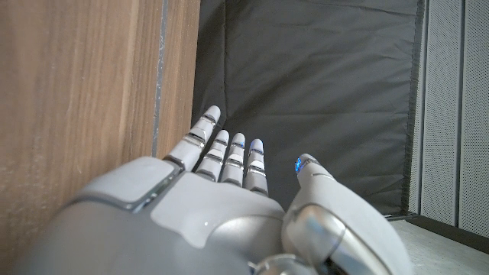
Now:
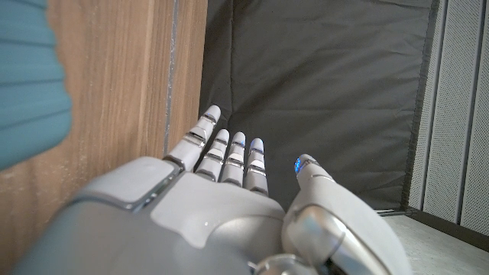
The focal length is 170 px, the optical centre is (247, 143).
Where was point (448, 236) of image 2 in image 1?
[448, 239]
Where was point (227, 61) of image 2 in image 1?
[220, 66]
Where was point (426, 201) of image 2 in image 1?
[424, 205]
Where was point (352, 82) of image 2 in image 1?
[346, 86]
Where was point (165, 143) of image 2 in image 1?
[153, 148]
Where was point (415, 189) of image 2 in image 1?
[412, 193]
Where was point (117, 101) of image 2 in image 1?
[91, 93]
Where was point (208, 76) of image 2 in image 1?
[201, 82]
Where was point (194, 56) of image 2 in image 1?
[186, 59]
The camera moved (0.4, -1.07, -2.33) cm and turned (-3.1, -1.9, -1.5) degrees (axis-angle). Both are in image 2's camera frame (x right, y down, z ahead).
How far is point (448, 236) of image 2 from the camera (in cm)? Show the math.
In image 1: (448, 239)
Lens distortion: small, but non-square pixels can throw off triangulation
Depth by eye: about 101.4 cm
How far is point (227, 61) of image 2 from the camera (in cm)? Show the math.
In image 1: (220, 66)
Lens distortion: small, but non-square pixels can throw off triangulation
Depth by eye: about 56.5 cm
